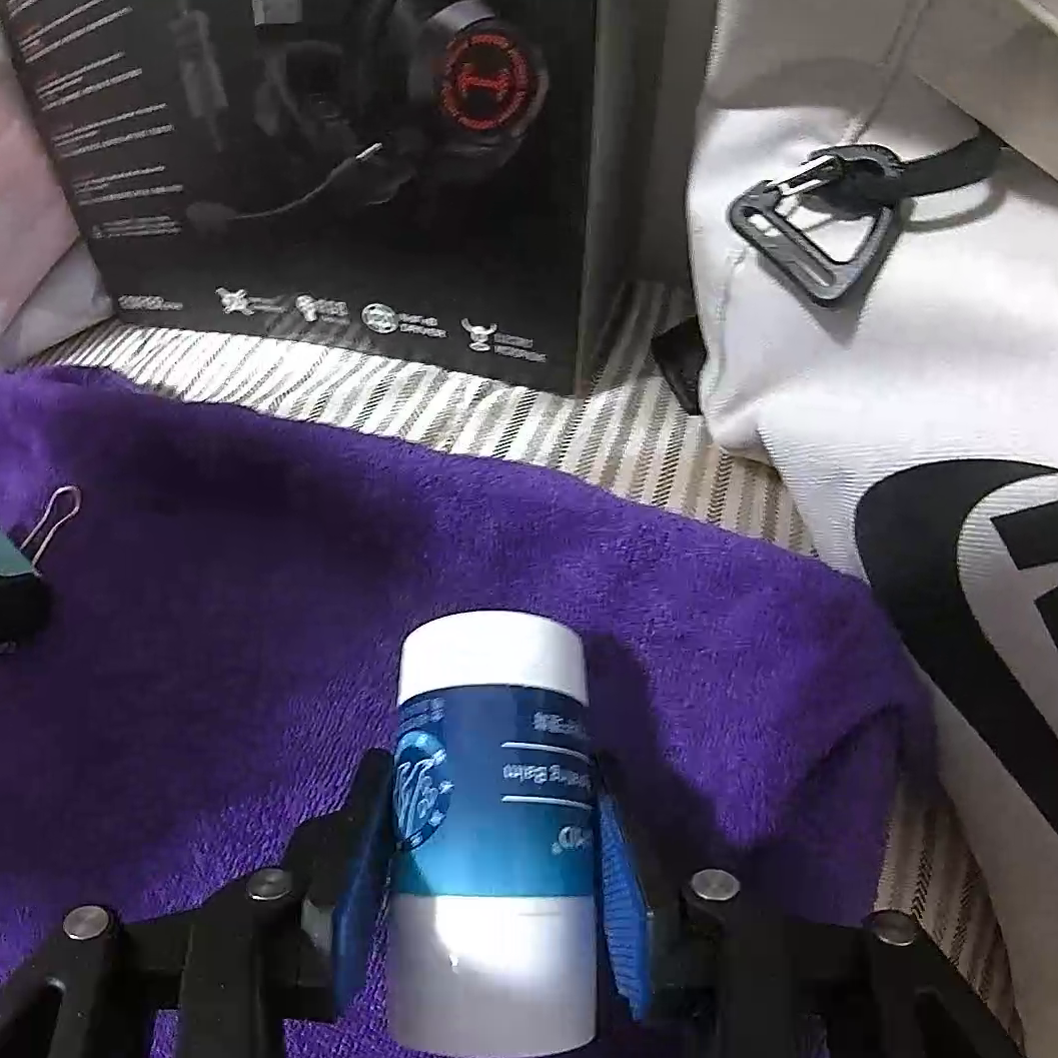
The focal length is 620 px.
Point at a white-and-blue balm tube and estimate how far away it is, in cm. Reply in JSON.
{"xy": [491, 890], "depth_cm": 8.3}
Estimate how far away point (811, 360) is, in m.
0.108
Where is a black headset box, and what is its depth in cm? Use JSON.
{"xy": [364, 139], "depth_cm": 12.4}
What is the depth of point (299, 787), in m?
0.127
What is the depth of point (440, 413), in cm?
18.5
